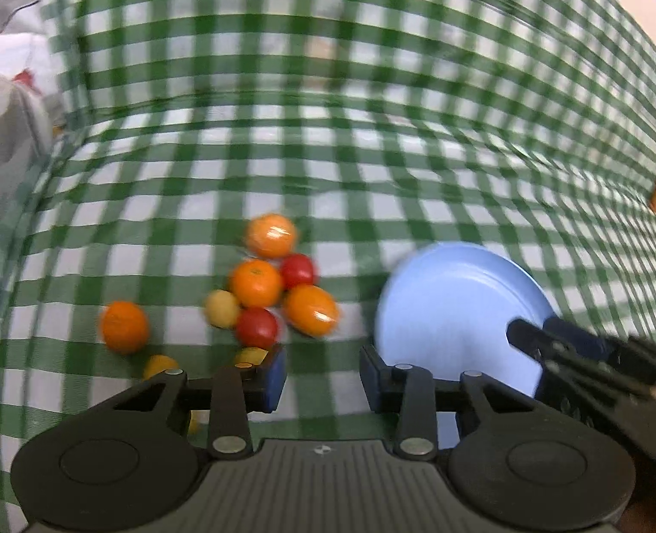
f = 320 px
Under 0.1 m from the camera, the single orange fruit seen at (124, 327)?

nope

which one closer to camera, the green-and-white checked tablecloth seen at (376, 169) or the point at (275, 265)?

Looks like the point at (275, 265).

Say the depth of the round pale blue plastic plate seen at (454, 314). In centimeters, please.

It's roughly 26.0 cm from the lens.

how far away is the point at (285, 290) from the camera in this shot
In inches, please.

About 9.8 in.

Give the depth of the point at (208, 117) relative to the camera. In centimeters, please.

About 36.3 cm.

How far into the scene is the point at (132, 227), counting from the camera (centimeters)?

25.0 cm, roughly.

